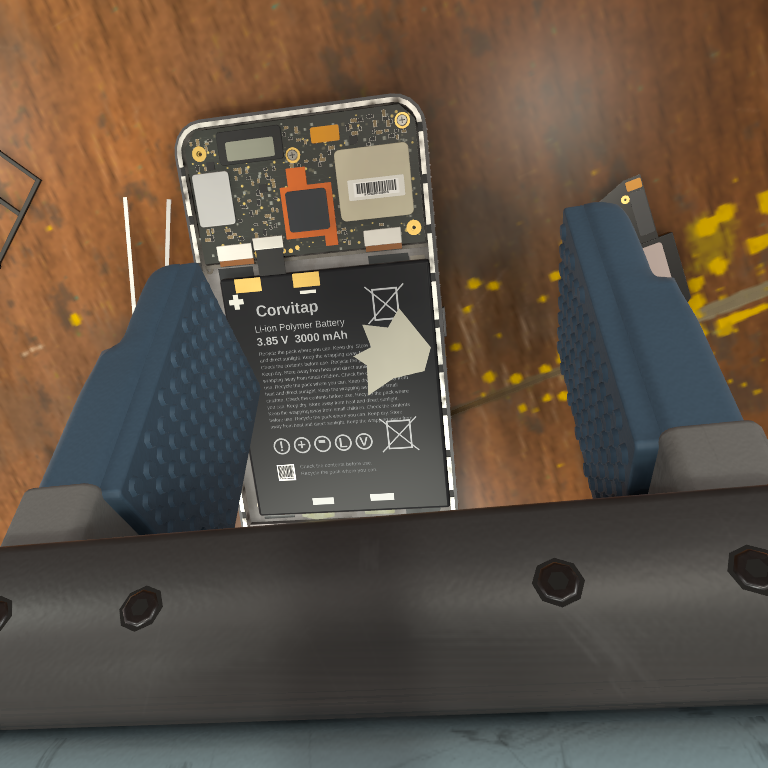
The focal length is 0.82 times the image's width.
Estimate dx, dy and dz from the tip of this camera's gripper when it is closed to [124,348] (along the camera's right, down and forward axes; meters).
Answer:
(-0.045, 0.009, -0.024)

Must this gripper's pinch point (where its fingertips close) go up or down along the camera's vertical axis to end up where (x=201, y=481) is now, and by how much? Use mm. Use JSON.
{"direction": "down", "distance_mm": 33}

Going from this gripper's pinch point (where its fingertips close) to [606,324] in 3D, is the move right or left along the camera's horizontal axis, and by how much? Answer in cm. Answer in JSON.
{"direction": "right", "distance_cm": 3.1}

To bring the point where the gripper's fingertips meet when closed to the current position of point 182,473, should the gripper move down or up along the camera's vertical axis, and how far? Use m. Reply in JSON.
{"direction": "down", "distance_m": 0.030}

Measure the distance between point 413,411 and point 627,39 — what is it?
0.118 metres

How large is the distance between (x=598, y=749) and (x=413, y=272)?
5.79 inches

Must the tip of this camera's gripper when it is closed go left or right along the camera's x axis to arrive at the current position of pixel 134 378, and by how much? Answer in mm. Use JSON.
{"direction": "left", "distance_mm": 41}

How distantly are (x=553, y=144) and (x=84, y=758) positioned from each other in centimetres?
17.3

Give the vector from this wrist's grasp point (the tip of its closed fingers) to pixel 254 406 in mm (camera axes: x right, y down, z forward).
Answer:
(-31, 20, 13)

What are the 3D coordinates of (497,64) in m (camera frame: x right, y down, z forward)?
(0.031, -0.087, 0.173)

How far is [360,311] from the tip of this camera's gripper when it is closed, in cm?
6.0

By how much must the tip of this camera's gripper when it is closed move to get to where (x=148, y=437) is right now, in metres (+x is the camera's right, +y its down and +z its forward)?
(-0.037, 0.023, -0.035)

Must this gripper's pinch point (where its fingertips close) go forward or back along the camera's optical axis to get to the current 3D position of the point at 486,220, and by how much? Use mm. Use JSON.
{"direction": "forward", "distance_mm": 54}

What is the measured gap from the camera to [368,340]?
0.191 m

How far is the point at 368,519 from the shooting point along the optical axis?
6.9 cm

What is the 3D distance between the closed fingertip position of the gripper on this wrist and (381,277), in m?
0.058

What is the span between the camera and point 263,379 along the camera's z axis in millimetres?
198

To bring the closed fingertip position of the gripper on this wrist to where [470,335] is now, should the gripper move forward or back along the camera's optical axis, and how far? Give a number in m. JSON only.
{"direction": "forward", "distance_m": 0.063}

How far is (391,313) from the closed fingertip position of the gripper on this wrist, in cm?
5.8

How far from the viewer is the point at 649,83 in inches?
6.70
